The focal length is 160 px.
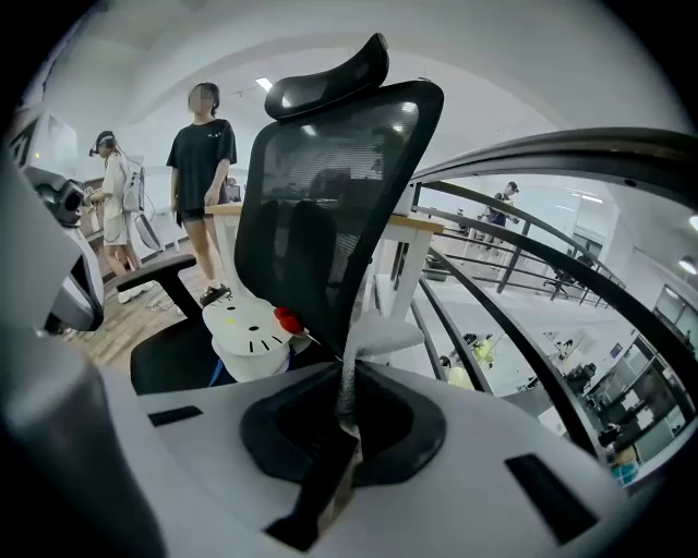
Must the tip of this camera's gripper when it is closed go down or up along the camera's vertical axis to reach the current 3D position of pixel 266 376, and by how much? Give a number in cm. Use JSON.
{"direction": "down", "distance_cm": 13.9}

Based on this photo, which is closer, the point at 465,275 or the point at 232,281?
the point at 465,275

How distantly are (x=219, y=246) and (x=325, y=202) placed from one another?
54.9 cm

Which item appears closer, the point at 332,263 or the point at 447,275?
the point at 332,263

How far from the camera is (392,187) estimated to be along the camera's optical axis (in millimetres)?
203

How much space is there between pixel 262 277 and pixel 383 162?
1.250 feet

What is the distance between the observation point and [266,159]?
0.351 meters

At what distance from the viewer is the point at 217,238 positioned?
0.527 m

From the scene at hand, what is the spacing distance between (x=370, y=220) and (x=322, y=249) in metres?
0.098

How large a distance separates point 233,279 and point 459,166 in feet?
3.275

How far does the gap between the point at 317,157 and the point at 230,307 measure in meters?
0.380

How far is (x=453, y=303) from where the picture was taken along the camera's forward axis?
4.143 feet

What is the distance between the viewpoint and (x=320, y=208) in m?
0.273

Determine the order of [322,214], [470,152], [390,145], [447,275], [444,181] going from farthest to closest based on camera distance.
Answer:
[447,275], [444,181], [470,152], [322,214], [390,145]

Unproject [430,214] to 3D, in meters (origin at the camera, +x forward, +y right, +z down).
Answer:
(0.734, 0.394, -0.330)

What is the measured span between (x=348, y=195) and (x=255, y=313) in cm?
32.3

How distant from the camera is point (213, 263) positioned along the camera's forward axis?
3.576 ft

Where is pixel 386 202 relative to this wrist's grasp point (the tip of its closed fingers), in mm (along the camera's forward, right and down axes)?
(102, 56, -161)

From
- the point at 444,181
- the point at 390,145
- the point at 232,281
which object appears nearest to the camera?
the point at 390,145

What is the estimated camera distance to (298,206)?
30.1cm

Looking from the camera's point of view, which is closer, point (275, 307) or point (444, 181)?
point (275, 307)

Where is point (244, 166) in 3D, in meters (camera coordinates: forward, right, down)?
(3.252, -2.677, -2.918)

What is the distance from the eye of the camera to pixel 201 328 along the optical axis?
1.211 ft

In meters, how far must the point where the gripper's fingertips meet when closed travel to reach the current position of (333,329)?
0.186

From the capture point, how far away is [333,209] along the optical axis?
25.9 centimetres

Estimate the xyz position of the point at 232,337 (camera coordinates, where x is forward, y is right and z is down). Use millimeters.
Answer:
(263, -221, 106)

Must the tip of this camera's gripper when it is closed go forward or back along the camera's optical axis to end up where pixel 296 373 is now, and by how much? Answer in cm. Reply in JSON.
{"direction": "back", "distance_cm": 2.4}
